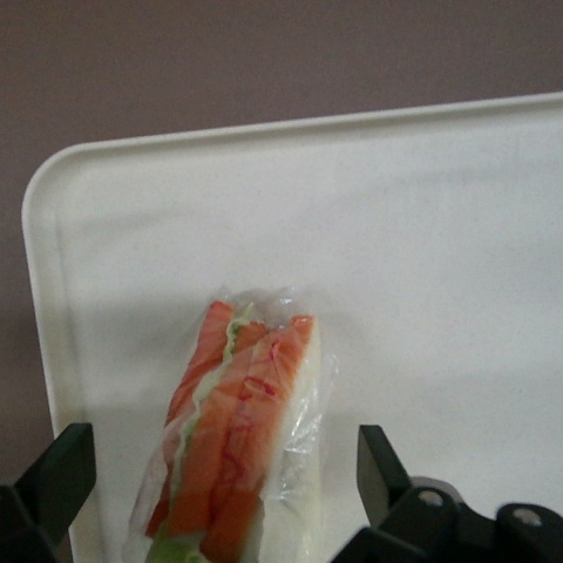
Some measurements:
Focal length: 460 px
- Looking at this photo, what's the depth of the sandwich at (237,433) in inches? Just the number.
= 6.0
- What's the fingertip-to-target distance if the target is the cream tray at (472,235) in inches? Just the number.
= 5.8
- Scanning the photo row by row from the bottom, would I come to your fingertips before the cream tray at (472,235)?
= yes
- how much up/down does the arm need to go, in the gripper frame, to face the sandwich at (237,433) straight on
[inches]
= up 0.2
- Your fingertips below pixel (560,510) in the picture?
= no
